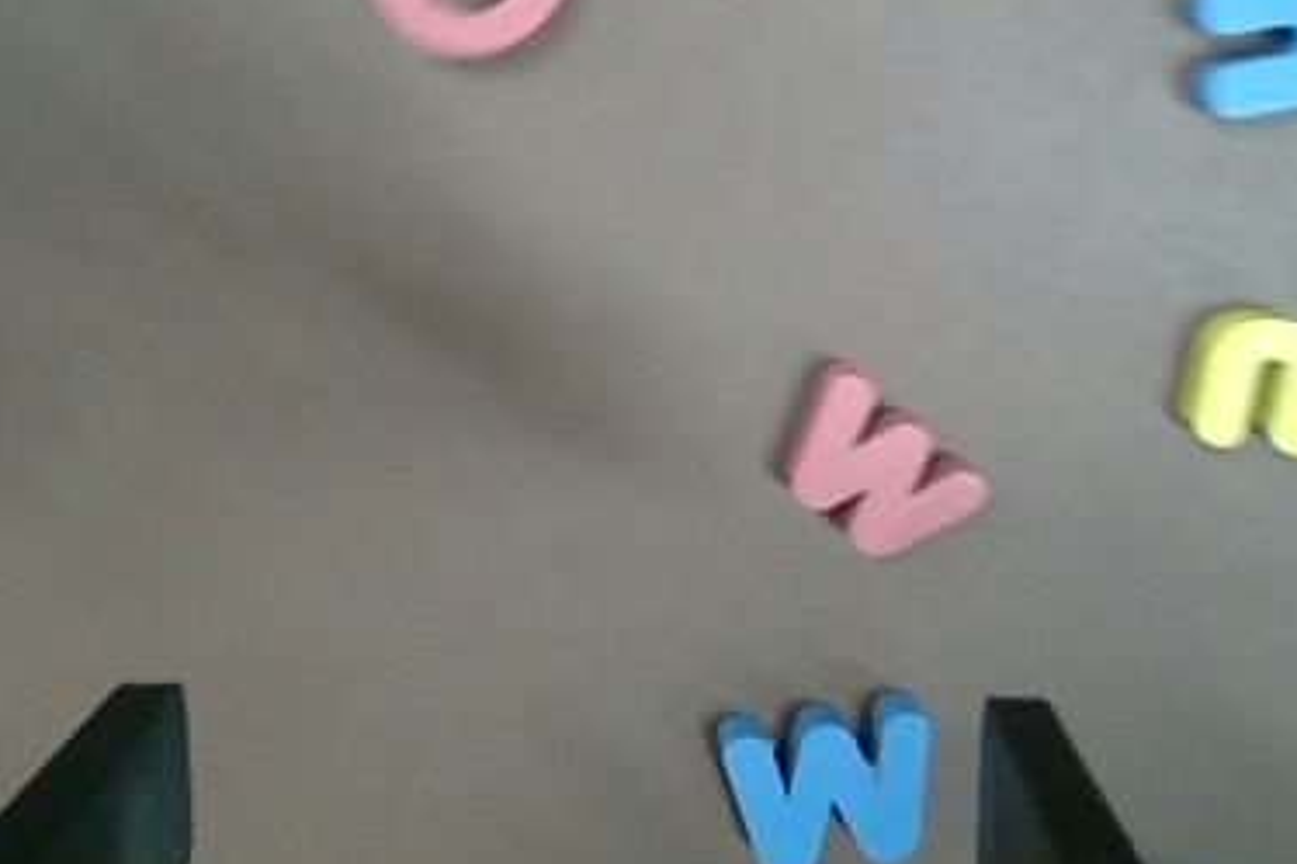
Which side of the image centre is crowded by the red W-shaped letter, right or left? Answer: right
After the wrist spins the camera 360 degrees about its viewing axis, where does the red W-shaped letter appear, right or left? Answer: right
